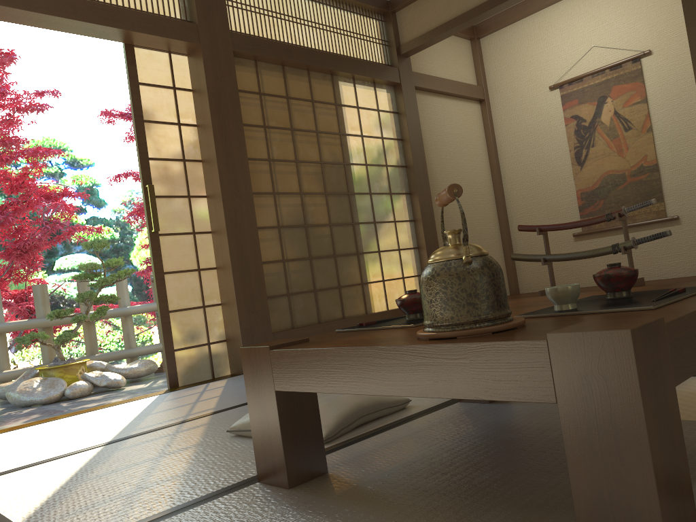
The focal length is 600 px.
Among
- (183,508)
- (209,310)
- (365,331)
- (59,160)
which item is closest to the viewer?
(183,508)

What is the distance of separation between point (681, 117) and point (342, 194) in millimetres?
2964

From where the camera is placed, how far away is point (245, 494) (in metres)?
1.47

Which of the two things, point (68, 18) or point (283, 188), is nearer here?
point (68, 18)

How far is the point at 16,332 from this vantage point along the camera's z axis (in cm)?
692

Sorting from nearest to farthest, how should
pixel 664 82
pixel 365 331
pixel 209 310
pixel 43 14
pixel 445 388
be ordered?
1. pixel 445 388
2. pixel 365 331
3. pixel 43 14
4. pixel 209 310
5. pixel 664 82

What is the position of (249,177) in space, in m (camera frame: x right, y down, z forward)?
(-0.69, -0.58, 4.18)

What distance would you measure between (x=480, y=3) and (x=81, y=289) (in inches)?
180

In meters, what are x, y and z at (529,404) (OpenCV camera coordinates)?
(0.60, 0.47, 1.97)

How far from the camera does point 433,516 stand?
46.1 inches

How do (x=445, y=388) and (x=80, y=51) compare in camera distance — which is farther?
(x=80, y=51)

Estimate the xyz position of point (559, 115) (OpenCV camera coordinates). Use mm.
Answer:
(2068, -1422, 5907)

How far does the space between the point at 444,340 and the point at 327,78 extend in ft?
13.7

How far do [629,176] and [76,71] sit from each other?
8.52m

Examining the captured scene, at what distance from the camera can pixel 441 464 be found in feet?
4.87

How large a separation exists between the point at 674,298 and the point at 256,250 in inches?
126

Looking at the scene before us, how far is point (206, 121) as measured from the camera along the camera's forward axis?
4.08 metres

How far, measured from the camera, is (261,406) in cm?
152

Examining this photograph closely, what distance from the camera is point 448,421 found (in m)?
1.90

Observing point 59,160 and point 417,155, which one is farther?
point 59,160

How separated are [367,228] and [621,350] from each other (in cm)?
422

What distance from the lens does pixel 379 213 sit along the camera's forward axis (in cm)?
518

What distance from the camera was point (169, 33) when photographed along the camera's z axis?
3.91 metres
